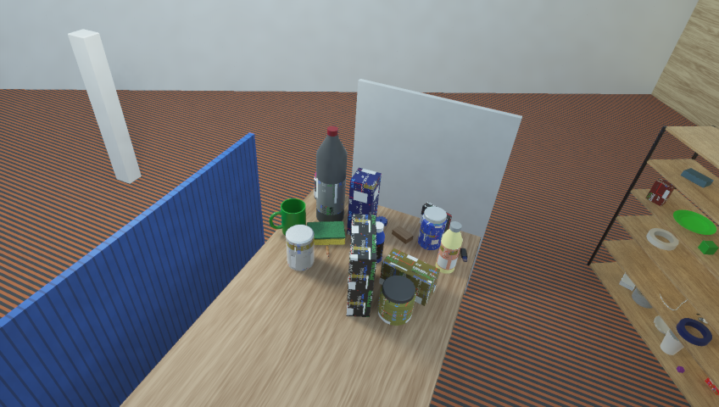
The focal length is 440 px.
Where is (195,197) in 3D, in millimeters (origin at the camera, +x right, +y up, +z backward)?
(-490, 16, -1311)

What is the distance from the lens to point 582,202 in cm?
263.6

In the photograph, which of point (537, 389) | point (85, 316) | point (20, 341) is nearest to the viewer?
point (20, 341)

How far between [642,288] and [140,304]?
1.942m

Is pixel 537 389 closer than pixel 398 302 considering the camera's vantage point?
No

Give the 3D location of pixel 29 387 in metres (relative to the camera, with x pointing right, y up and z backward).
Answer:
(-0.725, -0.405, -0.964)

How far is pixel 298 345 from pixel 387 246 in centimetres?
41.3

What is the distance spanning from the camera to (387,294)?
1030mm

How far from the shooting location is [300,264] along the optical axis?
118.1cm

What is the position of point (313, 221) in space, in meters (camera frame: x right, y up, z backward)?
(-0.144, -0.057, -1.364)

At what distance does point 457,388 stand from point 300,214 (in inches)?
36.90

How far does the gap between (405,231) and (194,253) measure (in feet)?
2.194

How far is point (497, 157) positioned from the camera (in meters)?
1.574

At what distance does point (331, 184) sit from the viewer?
126.1cm

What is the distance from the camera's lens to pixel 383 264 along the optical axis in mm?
1135

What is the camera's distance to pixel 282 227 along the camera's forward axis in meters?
1.298

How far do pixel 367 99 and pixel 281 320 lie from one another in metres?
0.918

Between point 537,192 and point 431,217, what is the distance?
1.710 m

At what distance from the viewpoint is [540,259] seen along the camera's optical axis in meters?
2.225

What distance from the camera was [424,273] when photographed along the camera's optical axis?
1.111m

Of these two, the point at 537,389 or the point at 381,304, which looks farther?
the point at 537,389

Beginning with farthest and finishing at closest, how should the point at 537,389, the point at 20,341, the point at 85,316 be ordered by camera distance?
the point at 537,389, the point at 85,316, the point at 20,341
